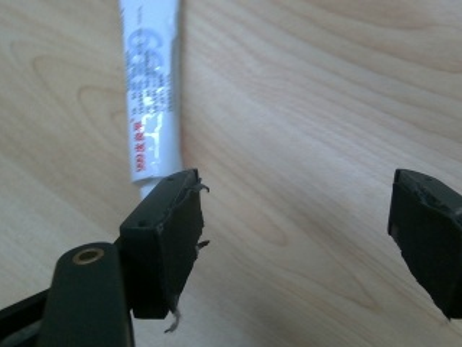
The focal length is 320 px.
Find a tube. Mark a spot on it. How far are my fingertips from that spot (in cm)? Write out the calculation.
Where the fingertips would meet: at (295, 191), depth ≈ 11.2 cm
Tube: at (150, 16), depth ≈ 14.3 cm
Ahead = object depth - fingertip depth = 14.3 - 11.2 = 3.1 cm
Right of the fingertips ≈ -6.4 cm
Down from the fingertips ≈ -7.8 cm
Total distance = √(ahead² + right² + down²) = √(3.1² + (-6.4)² + (-7.8)²) = 10.6 cm
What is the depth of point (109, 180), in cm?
14.7
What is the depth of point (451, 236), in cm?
6.9
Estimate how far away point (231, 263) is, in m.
0.14
